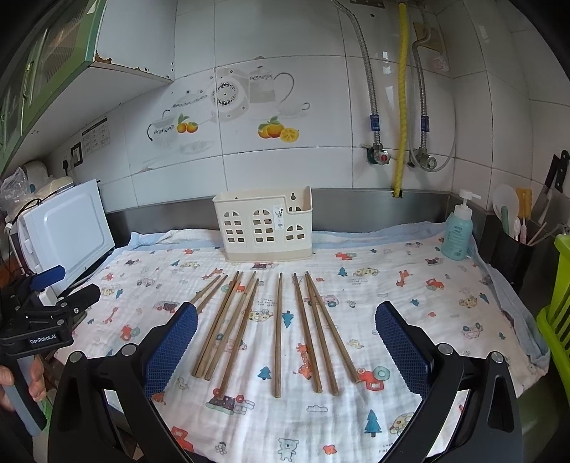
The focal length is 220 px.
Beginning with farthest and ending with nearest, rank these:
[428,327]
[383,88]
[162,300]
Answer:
[383,88], [162,300], [428,327]

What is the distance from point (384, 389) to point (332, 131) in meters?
0.526

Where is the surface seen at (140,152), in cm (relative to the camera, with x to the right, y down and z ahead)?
(-43.5, -27.2, 51.8)

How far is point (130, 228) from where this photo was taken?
2.007 ft

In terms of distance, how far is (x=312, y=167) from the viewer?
524mm

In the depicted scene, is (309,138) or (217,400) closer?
(217,400)

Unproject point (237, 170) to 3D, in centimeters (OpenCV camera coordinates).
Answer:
(-12.1, -18.7, 53.9)

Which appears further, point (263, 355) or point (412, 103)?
point (412, 103)

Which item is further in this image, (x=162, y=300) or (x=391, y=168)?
(x=391, y=168)

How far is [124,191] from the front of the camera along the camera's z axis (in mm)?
577

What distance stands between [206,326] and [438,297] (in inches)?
15.31

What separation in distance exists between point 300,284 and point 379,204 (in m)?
0.310

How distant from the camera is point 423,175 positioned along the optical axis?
0.500 m

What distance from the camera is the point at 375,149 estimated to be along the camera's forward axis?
457 mm

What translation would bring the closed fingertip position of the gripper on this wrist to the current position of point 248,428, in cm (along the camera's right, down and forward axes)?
(-3.9, 15.7, 3.6)

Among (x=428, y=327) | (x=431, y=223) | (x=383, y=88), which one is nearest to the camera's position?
(x=428, y=327)

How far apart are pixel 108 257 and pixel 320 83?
77.1 cm

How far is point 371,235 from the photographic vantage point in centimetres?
53.9

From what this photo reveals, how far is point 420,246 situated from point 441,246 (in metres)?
0.066

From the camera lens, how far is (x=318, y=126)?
47.6cm

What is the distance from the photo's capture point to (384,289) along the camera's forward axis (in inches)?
13.77

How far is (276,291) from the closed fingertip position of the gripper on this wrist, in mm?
249

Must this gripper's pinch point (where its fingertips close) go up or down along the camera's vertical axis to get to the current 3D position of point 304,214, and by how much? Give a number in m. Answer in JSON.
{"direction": "up", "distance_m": 0.090}

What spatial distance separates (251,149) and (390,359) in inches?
20.63

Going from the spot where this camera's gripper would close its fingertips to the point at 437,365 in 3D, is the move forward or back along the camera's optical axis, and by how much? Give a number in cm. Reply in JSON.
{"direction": "back", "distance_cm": 7.3}

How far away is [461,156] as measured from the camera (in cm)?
42.8

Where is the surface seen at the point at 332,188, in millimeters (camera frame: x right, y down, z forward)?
(124, -137, 538)
